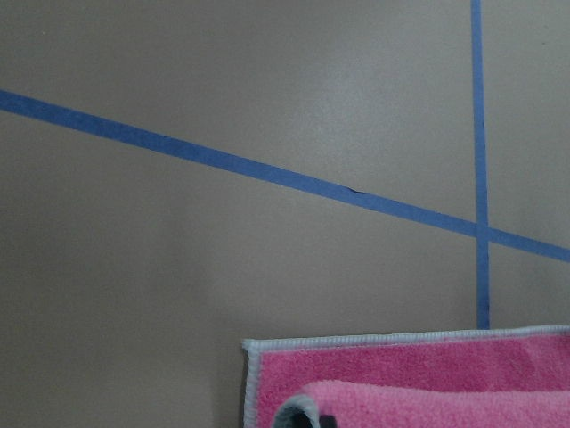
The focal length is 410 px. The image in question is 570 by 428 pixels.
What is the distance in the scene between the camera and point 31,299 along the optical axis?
7.19 inches

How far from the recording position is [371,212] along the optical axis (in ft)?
0.829

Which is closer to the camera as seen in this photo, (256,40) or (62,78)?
(62,78)

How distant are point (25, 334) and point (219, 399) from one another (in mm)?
91

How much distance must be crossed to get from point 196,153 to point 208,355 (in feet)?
0.343

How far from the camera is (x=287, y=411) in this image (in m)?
0.180

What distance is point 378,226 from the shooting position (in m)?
0.252

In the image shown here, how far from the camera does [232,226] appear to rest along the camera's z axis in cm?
22.1

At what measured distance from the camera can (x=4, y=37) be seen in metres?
0.206

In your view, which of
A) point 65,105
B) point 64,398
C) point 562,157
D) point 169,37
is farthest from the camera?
point 562,157

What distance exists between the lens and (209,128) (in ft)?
0.756

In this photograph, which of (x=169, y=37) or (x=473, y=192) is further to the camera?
(x=473, y=192)

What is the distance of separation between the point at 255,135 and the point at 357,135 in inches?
2.68

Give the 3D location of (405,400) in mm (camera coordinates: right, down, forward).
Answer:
(57, 87, 194)

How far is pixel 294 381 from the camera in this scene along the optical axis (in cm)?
21.0

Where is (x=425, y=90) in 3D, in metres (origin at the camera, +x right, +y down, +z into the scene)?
(0.099, -0.089, 0.292)

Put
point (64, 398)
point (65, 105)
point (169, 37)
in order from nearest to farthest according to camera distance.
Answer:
point (64, 398) < point (65, 105) < point (169, 37)

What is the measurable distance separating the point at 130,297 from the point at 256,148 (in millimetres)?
104

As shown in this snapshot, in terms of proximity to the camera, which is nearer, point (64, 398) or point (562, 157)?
point (64, 398)

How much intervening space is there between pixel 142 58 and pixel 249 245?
11.9cm

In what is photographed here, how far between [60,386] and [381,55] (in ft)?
0.886

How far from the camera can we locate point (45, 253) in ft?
0.620

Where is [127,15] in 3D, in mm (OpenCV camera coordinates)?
(-88, -112, 231)
